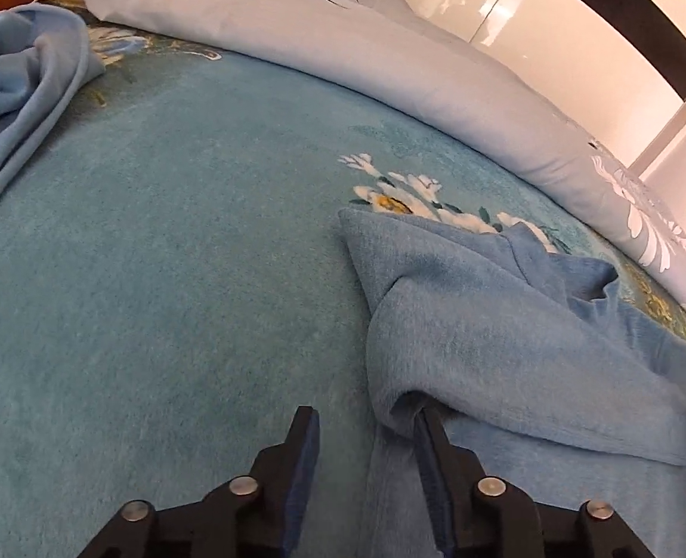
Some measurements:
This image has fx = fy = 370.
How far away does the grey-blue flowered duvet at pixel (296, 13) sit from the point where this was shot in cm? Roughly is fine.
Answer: ~37 cm.
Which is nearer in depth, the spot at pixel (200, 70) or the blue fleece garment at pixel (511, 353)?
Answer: The blue fleece garment at pixel (511, 353).
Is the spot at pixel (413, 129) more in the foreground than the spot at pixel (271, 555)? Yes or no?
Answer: No.
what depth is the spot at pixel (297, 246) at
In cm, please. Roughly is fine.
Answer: ~19 cm.
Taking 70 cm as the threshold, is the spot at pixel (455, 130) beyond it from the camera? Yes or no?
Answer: No.
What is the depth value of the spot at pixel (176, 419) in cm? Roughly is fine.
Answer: ~11 cm.
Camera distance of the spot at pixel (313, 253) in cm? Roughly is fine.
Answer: ~19 cm.
